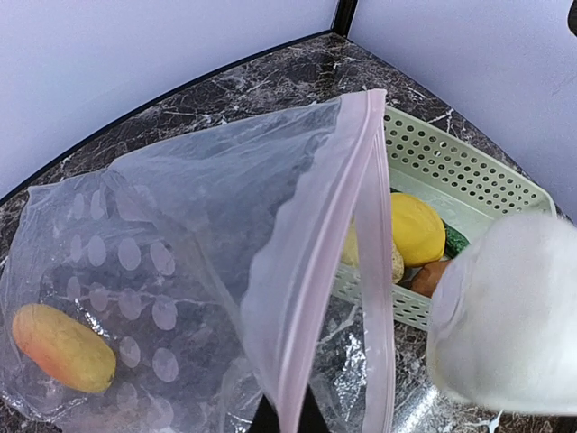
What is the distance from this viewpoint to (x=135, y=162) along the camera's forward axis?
1.081 ft

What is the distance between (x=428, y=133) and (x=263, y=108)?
0.725 feet

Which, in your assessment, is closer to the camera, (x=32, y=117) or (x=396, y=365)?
(x=396, y=365)

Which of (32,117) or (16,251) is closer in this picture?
(16,251)

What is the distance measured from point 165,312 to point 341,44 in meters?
0.563

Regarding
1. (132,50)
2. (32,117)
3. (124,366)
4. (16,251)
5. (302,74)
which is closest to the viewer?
(124,366)

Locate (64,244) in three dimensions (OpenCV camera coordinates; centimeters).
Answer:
(-23.0, 2.8, 27.3)

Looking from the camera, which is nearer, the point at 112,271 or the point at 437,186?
the point at 112,271

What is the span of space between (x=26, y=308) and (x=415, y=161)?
45.7 centimetres

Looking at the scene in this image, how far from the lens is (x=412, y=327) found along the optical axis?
0.280 meters

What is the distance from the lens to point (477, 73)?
0.465 m

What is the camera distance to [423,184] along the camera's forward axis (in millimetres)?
374

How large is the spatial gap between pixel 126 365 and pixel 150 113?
1.041ft

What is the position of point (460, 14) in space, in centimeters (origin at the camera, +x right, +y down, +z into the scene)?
(33.0, -37.3, 41.8)

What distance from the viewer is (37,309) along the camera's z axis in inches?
8.29

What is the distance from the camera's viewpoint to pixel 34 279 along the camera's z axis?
0.249 metres

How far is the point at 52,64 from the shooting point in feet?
0.862

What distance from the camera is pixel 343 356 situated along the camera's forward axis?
0.255 metres

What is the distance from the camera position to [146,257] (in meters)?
0.280

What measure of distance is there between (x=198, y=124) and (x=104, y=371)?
30.6 cm

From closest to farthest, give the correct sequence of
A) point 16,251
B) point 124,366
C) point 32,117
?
point 124,366
point 16,251
point 32,117

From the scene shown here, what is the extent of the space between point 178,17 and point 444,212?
0.440 m

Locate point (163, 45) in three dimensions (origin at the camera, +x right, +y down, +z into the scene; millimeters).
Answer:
(-165, -241, 367)
